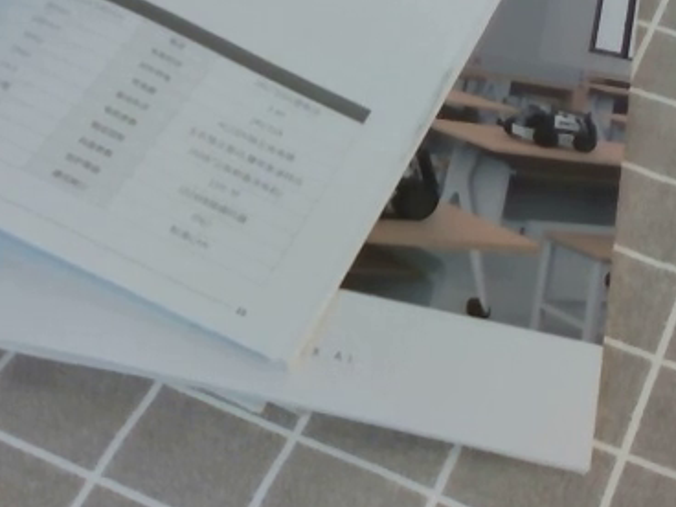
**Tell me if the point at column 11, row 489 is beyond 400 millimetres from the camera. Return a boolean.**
False

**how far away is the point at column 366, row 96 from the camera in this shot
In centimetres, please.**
Maybe 41.8 centimetres.

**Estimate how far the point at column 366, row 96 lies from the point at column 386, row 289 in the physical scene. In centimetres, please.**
roughly 8.3 centimetres

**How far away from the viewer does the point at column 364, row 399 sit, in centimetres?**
Roughly 35.2 centimetres.

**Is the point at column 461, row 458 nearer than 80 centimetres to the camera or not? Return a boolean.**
True

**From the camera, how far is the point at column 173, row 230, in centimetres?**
37.1 centimetres or so.

